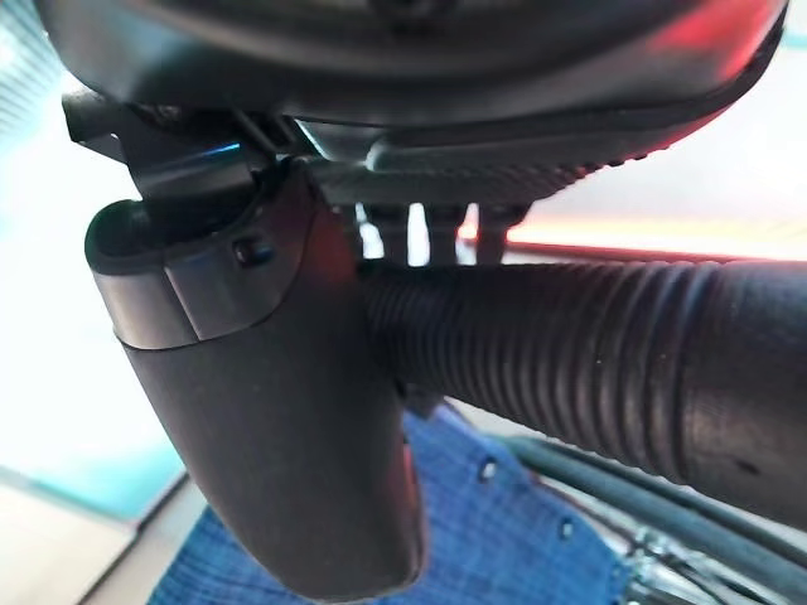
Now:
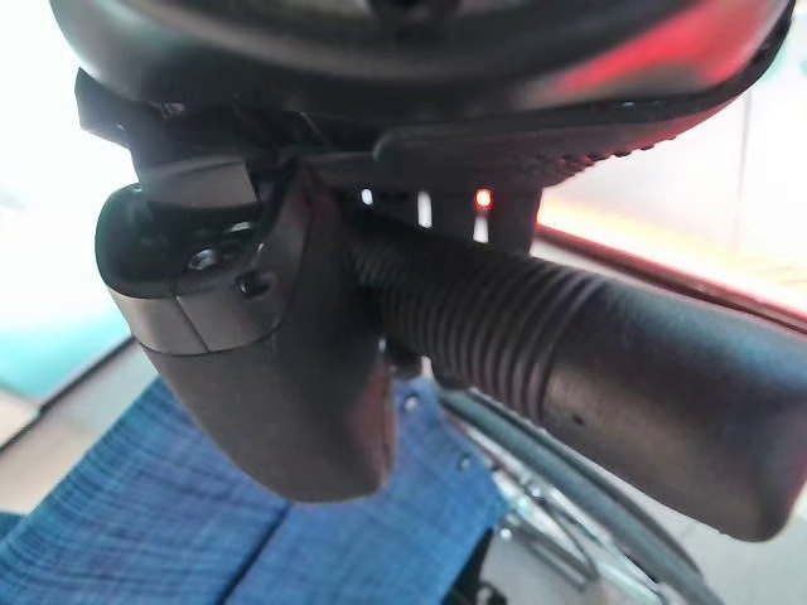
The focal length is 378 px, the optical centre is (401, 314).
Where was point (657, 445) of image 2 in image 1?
out of view
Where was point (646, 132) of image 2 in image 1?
on the gripper
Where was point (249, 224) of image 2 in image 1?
moved
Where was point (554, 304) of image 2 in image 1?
on the gripper
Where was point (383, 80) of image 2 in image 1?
on the gripper
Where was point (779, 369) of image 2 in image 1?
out of view
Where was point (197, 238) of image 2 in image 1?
moved
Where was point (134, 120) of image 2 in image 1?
on the gripper
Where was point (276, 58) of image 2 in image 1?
on the gripper
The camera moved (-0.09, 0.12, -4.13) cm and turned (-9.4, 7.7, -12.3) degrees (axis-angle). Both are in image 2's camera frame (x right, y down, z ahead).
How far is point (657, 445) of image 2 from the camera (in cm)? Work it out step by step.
In image 1: out of view, so can't triangulate
Depth by eye ≈ 5.1 cm
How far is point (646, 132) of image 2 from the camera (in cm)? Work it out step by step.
In image 1: it moves with the camera, so can't triangulate
Depth by eye ≈ 5.2 cm
